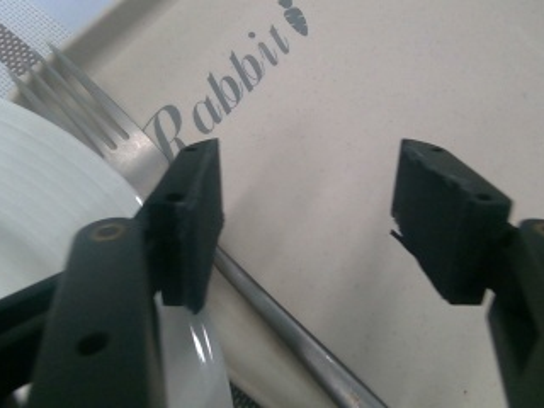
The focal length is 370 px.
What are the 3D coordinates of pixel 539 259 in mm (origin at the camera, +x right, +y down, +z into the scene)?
(50, 10, 67)

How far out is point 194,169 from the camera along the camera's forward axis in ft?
0.30

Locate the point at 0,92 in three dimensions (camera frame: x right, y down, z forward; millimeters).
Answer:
(-102, -42, 142)

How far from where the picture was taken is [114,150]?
0.14 meters

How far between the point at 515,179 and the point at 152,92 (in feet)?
0.51

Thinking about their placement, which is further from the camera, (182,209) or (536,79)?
(536,79)

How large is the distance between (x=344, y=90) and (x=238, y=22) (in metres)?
0.05

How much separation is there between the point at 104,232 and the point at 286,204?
0.07 meters

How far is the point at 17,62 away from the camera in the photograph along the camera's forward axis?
0.14 metres

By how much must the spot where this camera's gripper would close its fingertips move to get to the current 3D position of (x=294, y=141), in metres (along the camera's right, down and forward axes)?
(0.000, -0.020, 0.040)

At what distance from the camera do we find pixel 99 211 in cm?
10.4

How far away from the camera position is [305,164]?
0.14 m

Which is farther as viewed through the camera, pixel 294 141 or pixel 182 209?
pixel 294 141

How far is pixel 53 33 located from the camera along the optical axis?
14.8cm

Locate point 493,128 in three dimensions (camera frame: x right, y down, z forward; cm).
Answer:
(9.7, -3.3, 15.7)

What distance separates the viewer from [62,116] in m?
0.14

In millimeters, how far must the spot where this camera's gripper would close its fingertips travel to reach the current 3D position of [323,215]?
37

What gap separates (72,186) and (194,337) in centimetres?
5.4

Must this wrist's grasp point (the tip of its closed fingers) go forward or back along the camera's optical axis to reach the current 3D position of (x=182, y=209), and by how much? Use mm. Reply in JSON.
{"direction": "back", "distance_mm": 30}

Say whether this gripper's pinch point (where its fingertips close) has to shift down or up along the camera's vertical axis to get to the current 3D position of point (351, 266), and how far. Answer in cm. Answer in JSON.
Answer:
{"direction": "down", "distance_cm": 2.8}

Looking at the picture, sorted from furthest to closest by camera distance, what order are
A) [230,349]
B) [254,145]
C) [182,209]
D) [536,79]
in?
[536,79] → [254,145] → [230,349] → [182,209]

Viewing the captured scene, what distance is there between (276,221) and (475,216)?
75 mm

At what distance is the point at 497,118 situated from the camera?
0.520 feet

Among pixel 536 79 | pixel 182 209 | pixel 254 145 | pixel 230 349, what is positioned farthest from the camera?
pixel 536 79

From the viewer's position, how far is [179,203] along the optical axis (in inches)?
3.07

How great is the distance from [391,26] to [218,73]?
81mm

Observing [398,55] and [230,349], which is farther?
[398,55]
